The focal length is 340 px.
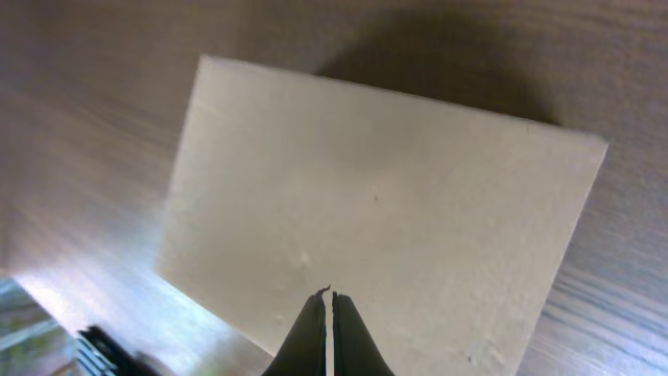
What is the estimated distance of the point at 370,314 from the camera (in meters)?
0.15

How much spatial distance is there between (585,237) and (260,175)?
0.634 ft

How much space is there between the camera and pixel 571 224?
0.381ft

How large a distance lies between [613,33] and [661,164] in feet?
0.24

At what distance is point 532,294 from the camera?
0.12m

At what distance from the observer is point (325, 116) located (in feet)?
0.52

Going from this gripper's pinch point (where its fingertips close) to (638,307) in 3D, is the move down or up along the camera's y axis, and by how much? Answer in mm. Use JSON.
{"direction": "down", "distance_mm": 34}

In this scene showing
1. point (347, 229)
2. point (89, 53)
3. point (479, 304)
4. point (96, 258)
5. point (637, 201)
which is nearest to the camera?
point (479, 304)

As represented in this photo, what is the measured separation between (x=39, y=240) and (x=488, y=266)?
0.74m

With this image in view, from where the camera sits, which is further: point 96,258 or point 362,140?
point 96,258

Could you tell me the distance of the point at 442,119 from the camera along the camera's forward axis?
0.439 feet

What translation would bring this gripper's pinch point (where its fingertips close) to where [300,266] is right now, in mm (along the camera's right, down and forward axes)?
(-15, 5, 75)

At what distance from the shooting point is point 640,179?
7.24 inches

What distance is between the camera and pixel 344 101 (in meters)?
0.15

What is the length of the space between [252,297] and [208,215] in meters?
0.06

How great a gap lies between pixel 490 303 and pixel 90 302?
1.967 ft

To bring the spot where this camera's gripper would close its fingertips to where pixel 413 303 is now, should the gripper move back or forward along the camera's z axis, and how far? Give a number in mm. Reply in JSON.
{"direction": "forward", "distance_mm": 51}

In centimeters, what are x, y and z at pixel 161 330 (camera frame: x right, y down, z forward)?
(-21.9, 18.6, 43.4)

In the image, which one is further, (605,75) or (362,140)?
(605,75)

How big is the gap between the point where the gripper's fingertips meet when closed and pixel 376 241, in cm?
6.2

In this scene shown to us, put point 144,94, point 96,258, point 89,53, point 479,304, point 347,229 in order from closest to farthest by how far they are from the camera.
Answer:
point 479,304, point 347,229, point 144,94, point 89,53, point 96,258

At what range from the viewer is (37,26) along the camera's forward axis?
0.50m

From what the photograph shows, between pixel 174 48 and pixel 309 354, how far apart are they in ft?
1.25

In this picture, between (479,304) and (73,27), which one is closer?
(479,304)

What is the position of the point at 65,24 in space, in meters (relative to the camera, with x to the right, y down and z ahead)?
(-0.365, -0.223, 0.461)

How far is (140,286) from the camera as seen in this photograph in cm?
44.5

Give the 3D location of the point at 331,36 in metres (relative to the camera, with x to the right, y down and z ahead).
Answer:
(0.000, -0.118, 0.265)
